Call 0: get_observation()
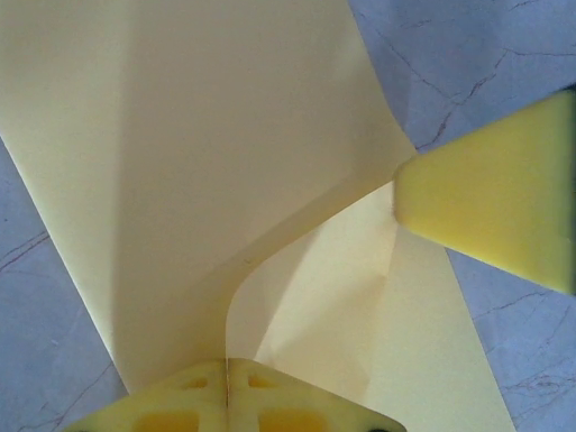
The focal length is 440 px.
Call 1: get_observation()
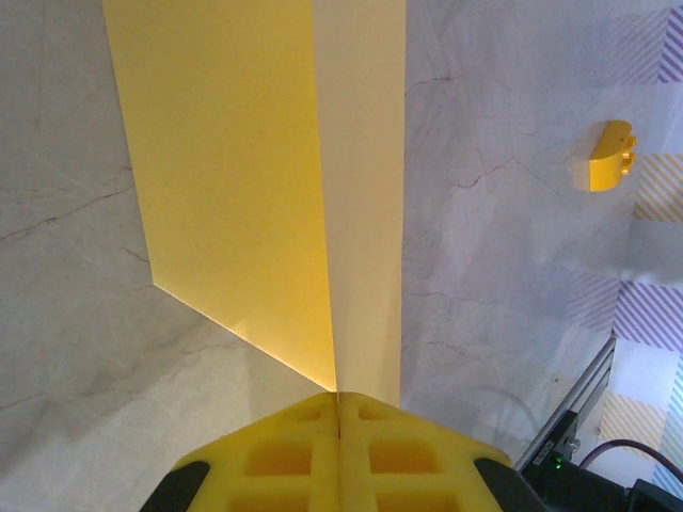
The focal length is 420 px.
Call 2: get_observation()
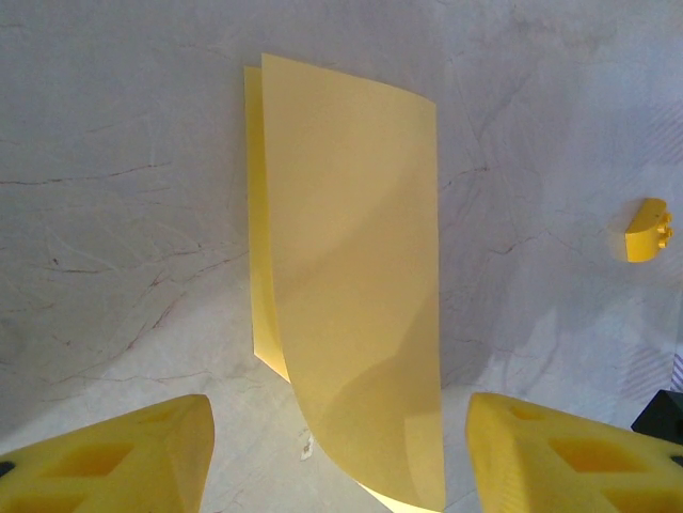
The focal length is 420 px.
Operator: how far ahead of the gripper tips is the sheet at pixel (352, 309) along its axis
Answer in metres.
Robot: 0.066 metres
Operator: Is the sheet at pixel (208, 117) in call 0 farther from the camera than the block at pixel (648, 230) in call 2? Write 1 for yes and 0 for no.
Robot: 0
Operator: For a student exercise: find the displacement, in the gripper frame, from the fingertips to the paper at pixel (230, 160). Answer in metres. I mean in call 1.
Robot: Left 0.021 metres / up 0.054 metres / forward 0.012 metres
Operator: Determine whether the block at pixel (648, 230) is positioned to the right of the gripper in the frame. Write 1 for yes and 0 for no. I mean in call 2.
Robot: 1
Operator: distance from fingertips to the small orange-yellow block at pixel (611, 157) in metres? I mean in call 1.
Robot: 0.349 metres
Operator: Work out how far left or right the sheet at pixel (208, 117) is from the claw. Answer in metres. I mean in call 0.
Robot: Left 0.004 metres
